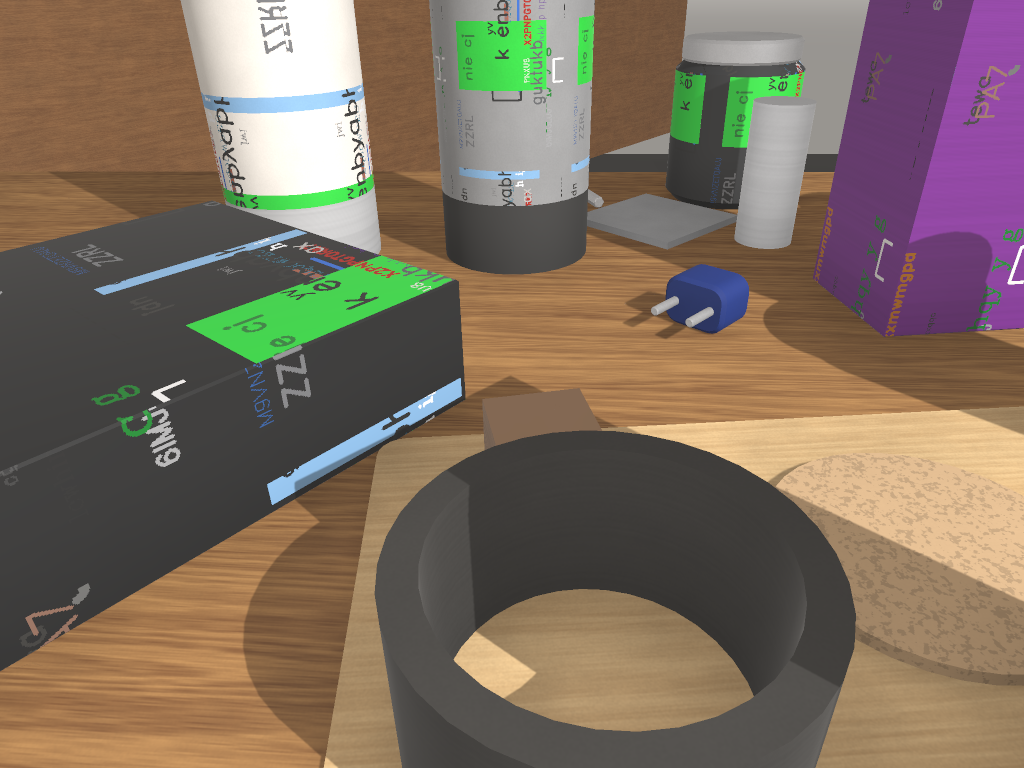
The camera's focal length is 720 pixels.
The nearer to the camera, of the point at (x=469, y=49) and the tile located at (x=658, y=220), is the point at (x=469, y=49).
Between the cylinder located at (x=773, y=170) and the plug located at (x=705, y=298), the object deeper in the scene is the cylinder.
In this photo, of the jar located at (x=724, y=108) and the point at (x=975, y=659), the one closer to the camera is the point at (x=975, y=659).
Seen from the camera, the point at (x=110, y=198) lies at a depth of 57.3 cm.
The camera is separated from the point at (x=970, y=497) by 22.7 cm.
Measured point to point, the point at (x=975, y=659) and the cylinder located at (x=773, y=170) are 31.5 cm apart.
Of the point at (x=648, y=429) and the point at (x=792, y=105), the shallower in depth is the point at (x=648, y=429).
